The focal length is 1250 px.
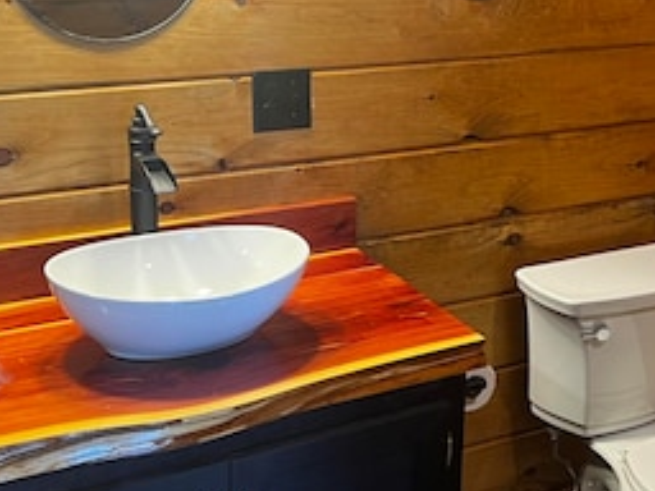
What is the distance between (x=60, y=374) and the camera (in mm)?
1876

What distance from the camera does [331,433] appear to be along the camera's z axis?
190cm

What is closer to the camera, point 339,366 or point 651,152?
point 339,366

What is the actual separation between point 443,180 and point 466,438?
593 millimetres

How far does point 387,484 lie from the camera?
198 centimetres

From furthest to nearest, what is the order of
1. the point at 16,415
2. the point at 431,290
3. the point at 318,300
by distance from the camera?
1. the point at 431,290
2. the point at 318,300
3. the point at 16,415

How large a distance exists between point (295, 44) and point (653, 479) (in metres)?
1.04

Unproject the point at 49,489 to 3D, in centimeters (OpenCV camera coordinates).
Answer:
(-36, 32, 173)

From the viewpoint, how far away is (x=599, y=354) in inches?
95.3

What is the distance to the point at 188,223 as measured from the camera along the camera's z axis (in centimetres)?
222

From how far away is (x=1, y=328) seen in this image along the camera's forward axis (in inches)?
80.3

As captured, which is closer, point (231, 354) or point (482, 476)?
point (231, 354)

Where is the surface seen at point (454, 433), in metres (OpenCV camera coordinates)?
(0.21, 0.30, 2.02)

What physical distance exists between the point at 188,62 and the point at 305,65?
0.22 metres

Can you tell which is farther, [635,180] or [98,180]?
[635,180]

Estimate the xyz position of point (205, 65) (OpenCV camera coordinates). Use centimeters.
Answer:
(-20, -31, 217)

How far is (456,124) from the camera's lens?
7.96 ft

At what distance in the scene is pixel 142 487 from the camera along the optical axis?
5.84ft

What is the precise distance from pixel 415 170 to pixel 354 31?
1.01ft

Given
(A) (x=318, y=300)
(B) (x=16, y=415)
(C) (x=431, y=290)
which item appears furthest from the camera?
(C) (x=431, y=290)

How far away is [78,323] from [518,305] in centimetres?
106

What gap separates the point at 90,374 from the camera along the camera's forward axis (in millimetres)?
1870

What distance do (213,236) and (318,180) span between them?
27 cm
